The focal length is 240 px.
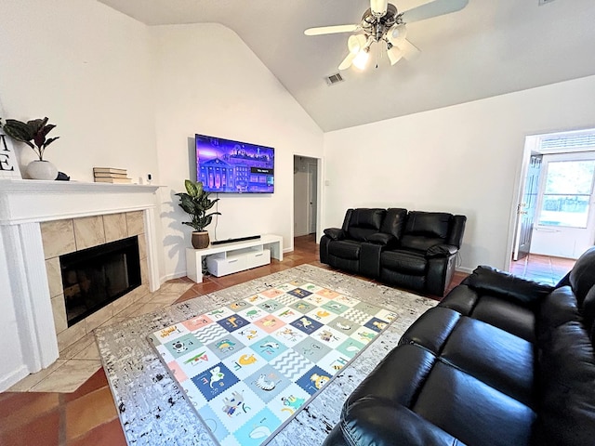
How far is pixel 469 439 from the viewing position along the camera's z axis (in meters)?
0.81

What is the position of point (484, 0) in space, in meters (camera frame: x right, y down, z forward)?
(1.82, -2.17, 2.35)

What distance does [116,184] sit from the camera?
2314 millimetres

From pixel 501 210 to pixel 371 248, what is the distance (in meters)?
1.94

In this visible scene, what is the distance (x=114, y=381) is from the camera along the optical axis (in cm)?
160

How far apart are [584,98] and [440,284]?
274 centimetres

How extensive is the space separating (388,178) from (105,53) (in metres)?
4.29

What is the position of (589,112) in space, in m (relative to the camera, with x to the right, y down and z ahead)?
(3.39, -1.28, 2.80)

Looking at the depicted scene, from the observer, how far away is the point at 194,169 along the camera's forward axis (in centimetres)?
349

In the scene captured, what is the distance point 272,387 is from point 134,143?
2.87 m

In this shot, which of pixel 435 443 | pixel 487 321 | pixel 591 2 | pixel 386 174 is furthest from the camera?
pixel 386 174

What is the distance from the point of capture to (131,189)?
8.54 feet

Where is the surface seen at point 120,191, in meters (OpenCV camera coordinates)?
(-1.82, -0.32, 2.48)

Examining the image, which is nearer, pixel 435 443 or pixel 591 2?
pixel 435 443

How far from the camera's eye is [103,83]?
2.42 meters

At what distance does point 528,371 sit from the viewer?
1.14m

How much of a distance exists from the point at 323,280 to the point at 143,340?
84.8 inches

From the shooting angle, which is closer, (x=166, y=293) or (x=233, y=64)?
(x=166, y=293)

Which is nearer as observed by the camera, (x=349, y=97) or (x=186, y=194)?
(x=186, y=194)

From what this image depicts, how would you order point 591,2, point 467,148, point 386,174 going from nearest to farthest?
point 591,2 < point 467,148 < point 386,174

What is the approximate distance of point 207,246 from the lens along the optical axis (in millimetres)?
3408

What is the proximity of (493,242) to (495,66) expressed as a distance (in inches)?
91.5

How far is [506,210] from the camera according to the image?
340 centimetres
